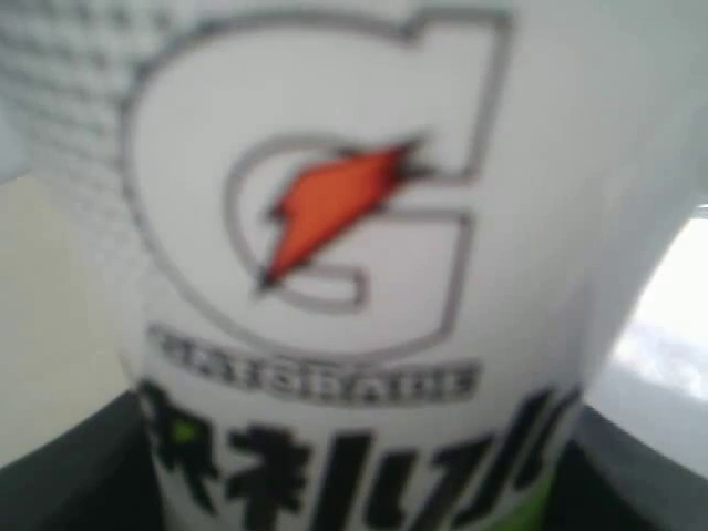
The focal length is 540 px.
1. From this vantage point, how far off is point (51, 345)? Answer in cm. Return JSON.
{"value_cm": 20.2}
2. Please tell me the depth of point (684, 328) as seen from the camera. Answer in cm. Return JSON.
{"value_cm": 20.5}
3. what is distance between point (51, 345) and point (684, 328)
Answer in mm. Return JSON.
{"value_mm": 232}
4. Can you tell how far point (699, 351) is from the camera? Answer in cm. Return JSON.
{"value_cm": 19.5}
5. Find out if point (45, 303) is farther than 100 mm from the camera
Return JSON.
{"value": true}
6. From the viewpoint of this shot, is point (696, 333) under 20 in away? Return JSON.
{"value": true}
